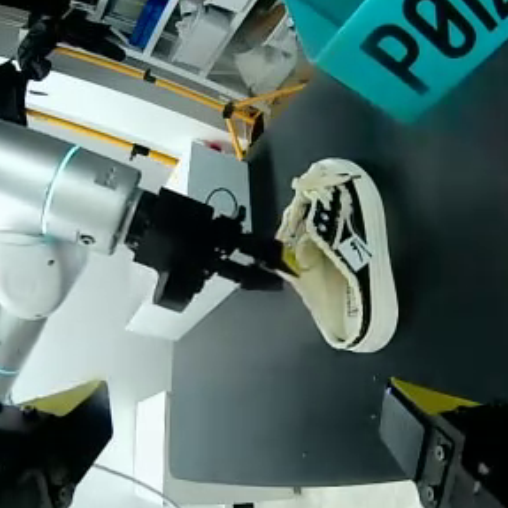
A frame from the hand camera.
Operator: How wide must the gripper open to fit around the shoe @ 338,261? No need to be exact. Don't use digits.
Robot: Eleven centimetres.
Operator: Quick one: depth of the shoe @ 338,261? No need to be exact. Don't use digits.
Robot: Thirty-six centimetres.
